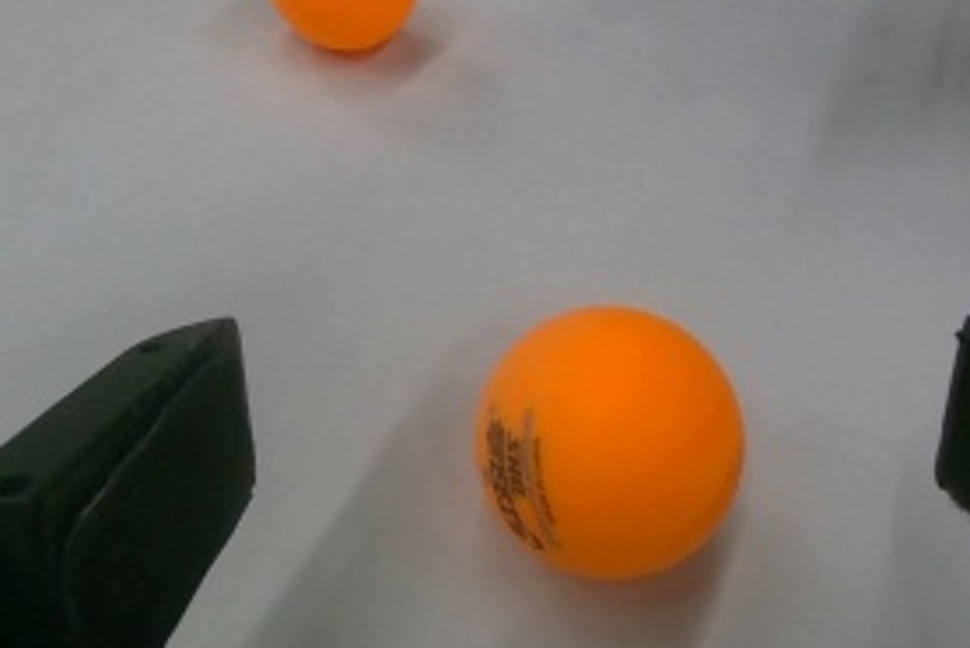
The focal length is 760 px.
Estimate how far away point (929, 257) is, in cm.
18.3
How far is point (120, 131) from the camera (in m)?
0.179
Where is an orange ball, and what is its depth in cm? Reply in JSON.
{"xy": [611, 443], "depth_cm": 9.7}
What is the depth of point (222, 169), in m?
0.174
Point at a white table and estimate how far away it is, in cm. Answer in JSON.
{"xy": [751, 145], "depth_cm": 20.3}
